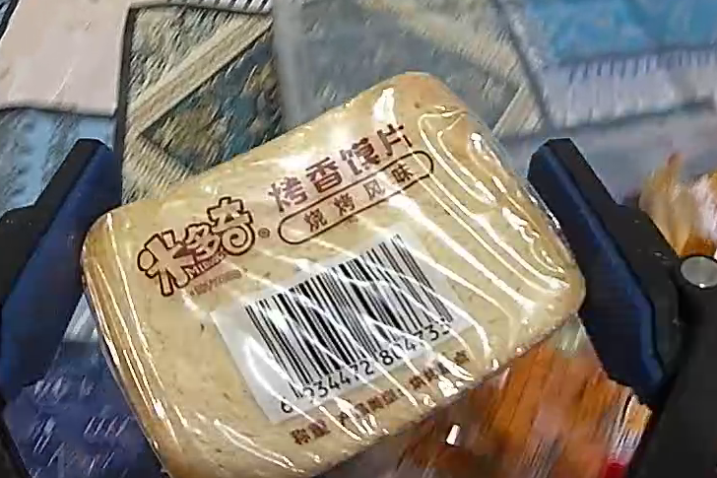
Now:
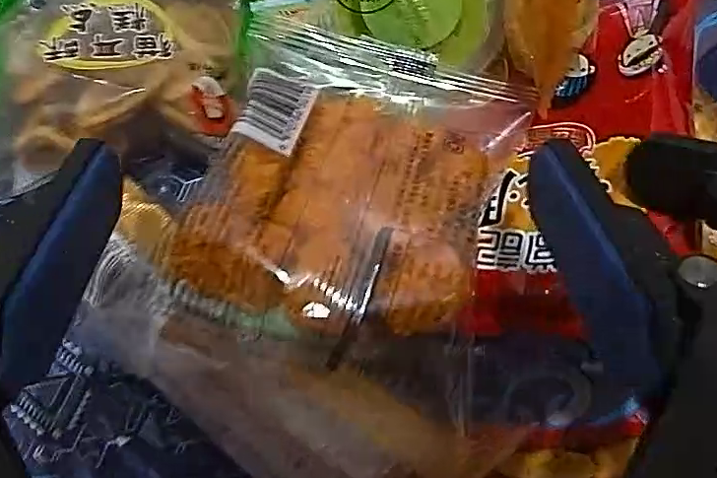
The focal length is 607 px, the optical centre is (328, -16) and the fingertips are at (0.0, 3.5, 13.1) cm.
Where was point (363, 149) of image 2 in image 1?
[548, 381]
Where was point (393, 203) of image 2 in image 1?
[564, 415]
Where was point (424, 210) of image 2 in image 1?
[583, 419]
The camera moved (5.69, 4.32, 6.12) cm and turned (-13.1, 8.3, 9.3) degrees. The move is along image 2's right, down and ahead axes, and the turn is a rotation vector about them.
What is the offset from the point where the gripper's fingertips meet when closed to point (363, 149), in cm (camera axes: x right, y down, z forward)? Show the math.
In image 1: (548, 381)
Lens distortion: too large to triangulate
Estimated depth ≈ 13.3 cm
Right of the camera = (x - centre x) · depth / focal length = (363 - 328) · 13.3 / 607 = 0.8 cm
Down from the camera = (y - centre y) · depth / focal length = (149 - (-16)) · 13.3 / 607 = 3.6 cm
Offset = (right, down, depth) - fingertips = (0.8, 3.6, 13.3) - (0.0, 3.5, 13.1) = (0.8, 0.1, 0.2) cm
Would closing now pinch that exact spot? yes
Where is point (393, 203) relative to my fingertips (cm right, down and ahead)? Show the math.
In image 1: (564, 415)
Lens distortion: too large to triangulate
Estimated depth ≈ 12.3 cm
Right of the camera ≈ 1.4 cm
Down from the camera ≈ 4.7 cm
Offset = (right, down, depth) - fingertips = (1.4, 4.7, 12.3) - (0.0, 3.5, 13.1) = (1.4, 1.2, -0.8) cm
Would closing now pinch that exact spot? yes
